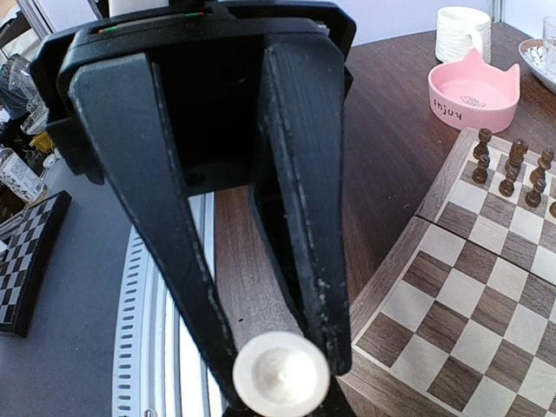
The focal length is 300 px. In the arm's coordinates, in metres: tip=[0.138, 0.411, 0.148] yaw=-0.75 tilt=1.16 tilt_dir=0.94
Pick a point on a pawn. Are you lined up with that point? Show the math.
Pawn: pixel (479, 175)
Where the gripper would land if lowered straight down: (286, 363)
Gap right in the picture ≈ 0.160 m
Gap up in the picture ≈ 0.149 m
Picture right, in the arm's axes = (cos(yaw), sin(yaw)) = (cos(-0.75), sin(-0.75)) = (0.732, -0.682)
Picture up, in the arm's axes = (-sin(yaw), cos(yaw)) = (0.682, 0.732)
Move = gap right × picture right + gap up × picture up = 0.160 × (0.732, -0.682) + 0.149 × (0.682, 0.732) = (0.219, 0.000) m
Goal = tip + move = (0.138, 0.411) + (0.219, 0.000) = (0.357, 0.411) m
Distance to move = √(0.219² + 0.000²) = 0.219 m
Lined up (within 0.02 m)? 0.219 ≥ 0.02, so no
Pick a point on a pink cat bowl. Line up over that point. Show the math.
Pink cat bowl: pixel (472, 95)
Where the gripper would land if lowered straight down: (286, 363)
Gap right in the picture ≈ 0.242 m
Gap up in the picture ≈ 0.311 m
Picture right, in the arm's axes = (cos(yaw), sin(yaw)) = (cos(-0.75), sin(-0.75)) = (0.732, -0.682)
Picture up, in the arm's axes = (-sin(yaw), cos(yaw)) = (0.682, 0.732)
Move = gap right × picture right + gap up × picture up = 0.242 × (0.732, -0.682) + 0.311 × (0.682, 0.732) = (0.389, 0.063) m
Goal = tip + move = (0.138, 0.411) + (0.389, 0.063) = (0.527, 0.474) m
Distance to move = √(0.389² + 0.063²) = 0.394 m
Lined up already (within 0.02 m)? 0.394 ≥ 0.02, so no
